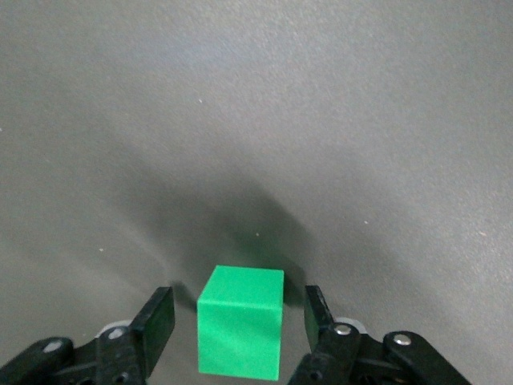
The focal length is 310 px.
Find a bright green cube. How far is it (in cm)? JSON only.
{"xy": [241, 298], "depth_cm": 12.6}
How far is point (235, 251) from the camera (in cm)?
15.4
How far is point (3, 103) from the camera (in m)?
0.15
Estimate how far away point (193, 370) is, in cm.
17.1
